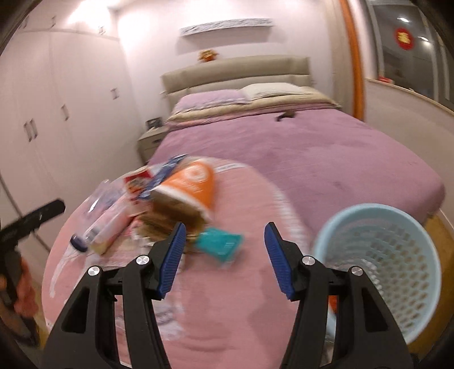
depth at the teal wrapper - 21.1 cm
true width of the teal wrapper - 3.8 cm
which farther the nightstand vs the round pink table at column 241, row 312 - The nightstand
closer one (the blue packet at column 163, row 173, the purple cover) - The blue packet
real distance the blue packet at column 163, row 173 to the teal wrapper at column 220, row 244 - 17.1 cm
